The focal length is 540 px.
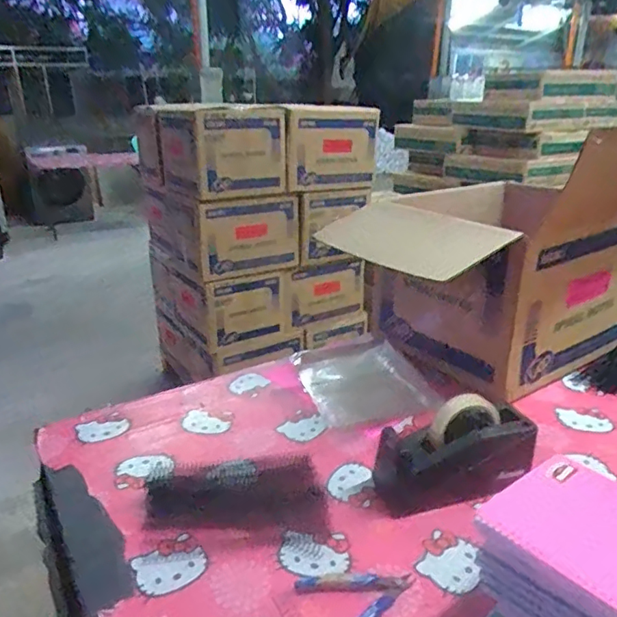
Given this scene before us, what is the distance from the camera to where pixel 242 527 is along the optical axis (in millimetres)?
664

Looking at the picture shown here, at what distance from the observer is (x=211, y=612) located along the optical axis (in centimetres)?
55.2

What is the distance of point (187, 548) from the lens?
633 mm

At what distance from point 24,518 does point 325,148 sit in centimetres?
184.0

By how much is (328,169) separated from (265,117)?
0.364 m

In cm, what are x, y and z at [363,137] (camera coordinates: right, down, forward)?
(23.6, -73.2, 231.0)

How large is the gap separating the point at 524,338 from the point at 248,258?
4.869ft

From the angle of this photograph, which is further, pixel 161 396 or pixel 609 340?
pixel 609 340

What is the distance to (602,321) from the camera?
1.037 m

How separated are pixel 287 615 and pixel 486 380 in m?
0.554

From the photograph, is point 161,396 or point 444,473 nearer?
point 444,473

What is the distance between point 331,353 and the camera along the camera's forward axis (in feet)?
3.672

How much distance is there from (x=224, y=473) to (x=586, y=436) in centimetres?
56.8

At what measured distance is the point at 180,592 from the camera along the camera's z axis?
0.578 metres

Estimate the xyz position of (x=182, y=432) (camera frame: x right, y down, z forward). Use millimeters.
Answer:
(-201, 197, 856)

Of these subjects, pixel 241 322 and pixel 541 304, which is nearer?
pixel 541 304

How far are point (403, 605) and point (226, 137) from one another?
5.914 ft

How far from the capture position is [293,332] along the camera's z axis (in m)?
2.478

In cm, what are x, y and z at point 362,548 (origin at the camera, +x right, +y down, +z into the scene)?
(6.4, 28.2, 63.2)

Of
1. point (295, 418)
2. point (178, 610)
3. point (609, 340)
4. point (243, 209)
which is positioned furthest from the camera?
point (243, 209)

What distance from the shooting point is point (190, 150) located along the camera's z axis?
2.192 metres

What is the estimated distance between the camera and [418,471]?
675mm

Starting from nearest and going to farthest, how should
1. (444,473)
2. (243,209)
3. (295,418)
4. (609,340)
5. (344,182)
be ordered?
(444,473) → (295,418) → (609,340) → (243,209) → (344,182)
